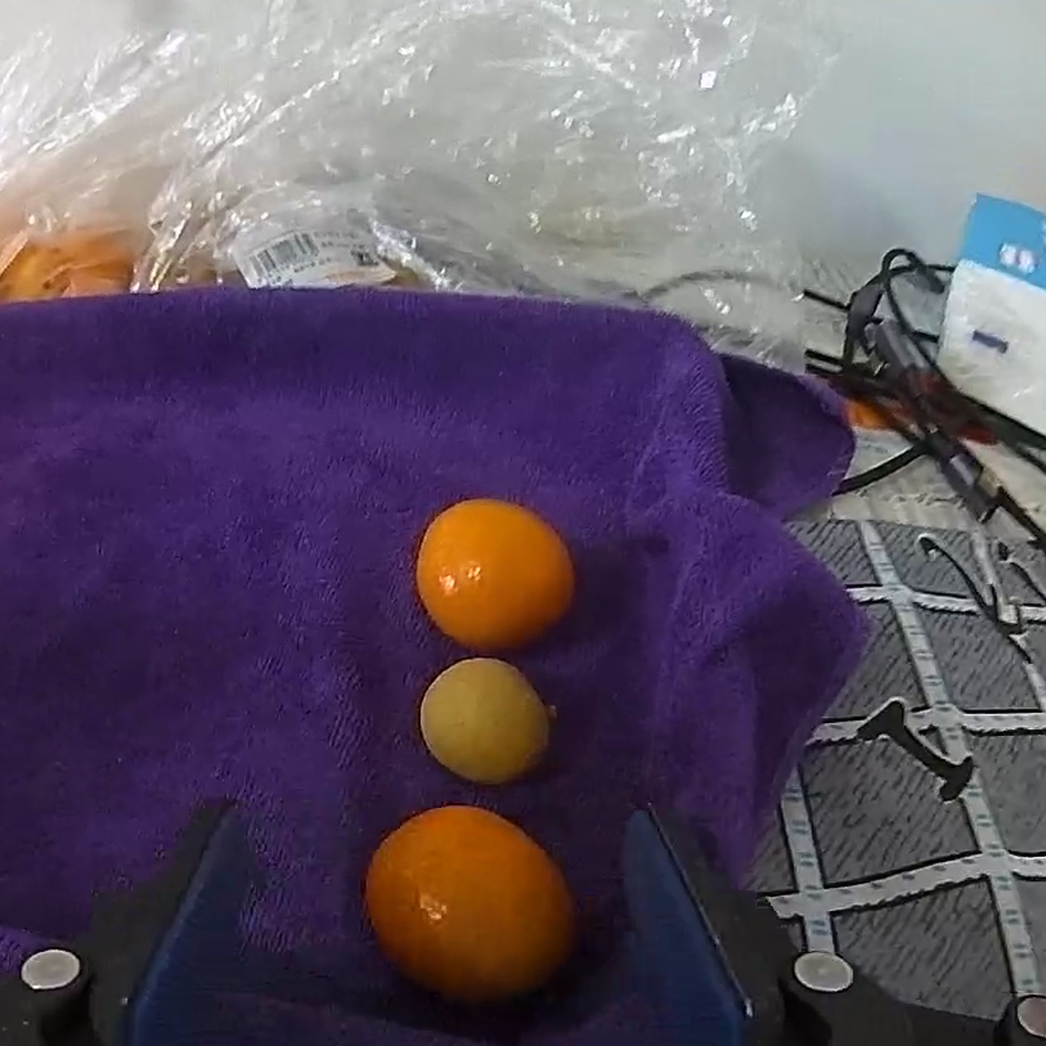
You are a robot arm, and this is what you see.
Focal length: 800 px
Out of the purple terry towel located at column 188, row 508 and the small yellow-green round fruit located at column 486, row 719, which one is the farther away? The purple terry towel is more distant.
check: width of the small yellow-green round fruit located at column 486, row 719 < 1.2cm? Yes or no? no
Estimate the camera's range to the glossy orange mandarin located at column 468, row 903. Roughly 11.9cm.
